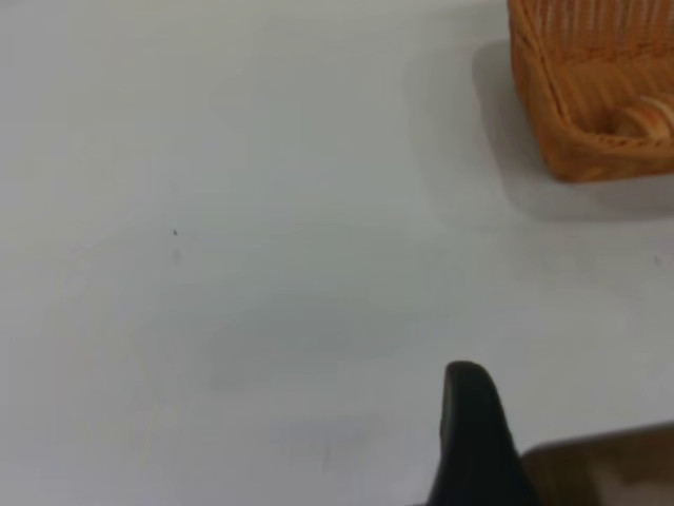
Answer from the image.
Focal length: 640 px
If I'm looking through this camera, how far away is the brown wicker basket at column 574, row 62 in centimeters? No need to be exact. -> 59 cm
